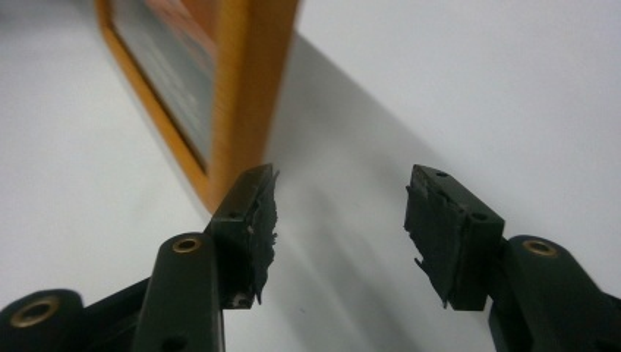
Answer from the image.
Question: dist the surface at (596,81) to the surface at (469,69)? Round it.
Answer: approx. 3 inches

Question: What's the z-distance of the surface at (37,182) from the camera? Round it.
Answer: approx. 7 inches

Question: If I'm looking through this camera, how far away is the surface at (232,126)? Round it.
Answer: approx. 4 inches

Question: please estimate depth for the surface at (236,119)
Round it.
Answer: approx. 4 inches

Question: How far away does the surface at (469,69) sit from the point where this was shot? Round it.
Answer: approx. 8 inches

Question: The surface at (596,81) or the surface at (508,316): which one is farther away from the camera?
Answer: the surface at (596,81)

